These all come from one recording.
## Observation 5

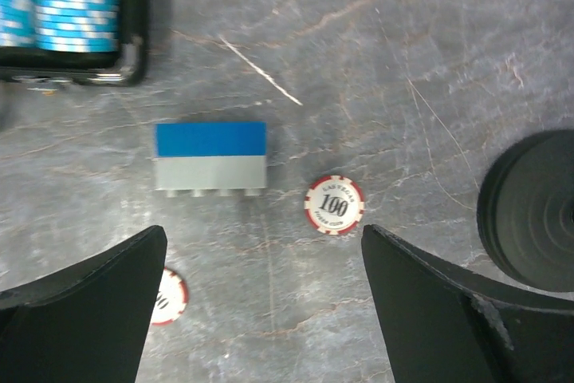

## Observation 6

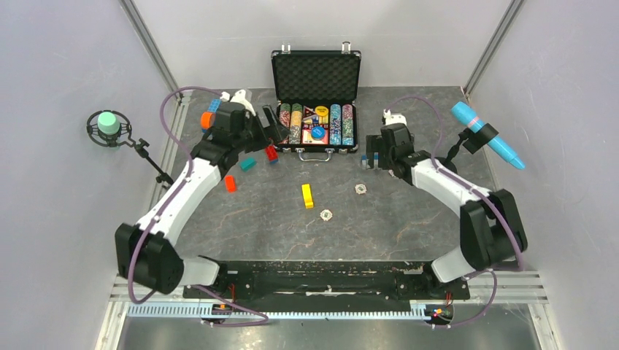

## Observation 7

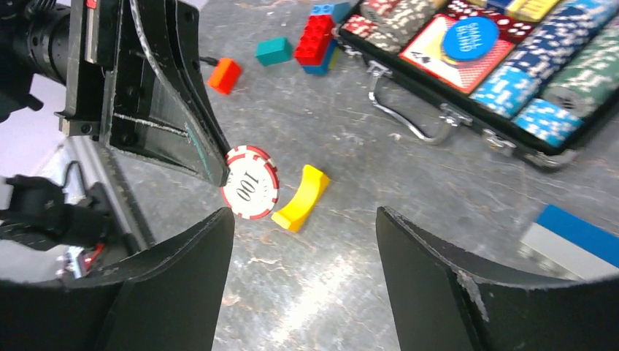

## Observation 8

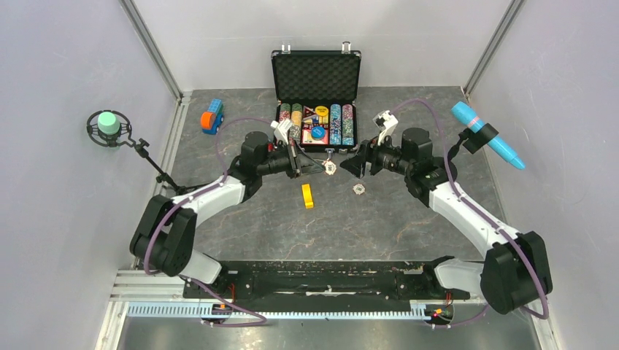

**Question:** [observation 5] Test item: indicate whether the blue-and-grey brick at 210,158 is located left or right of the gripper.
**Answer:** left

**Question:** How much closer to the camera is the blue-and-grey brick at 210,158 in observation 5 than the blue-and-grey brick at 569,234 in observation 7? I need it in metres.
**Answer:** 0.036

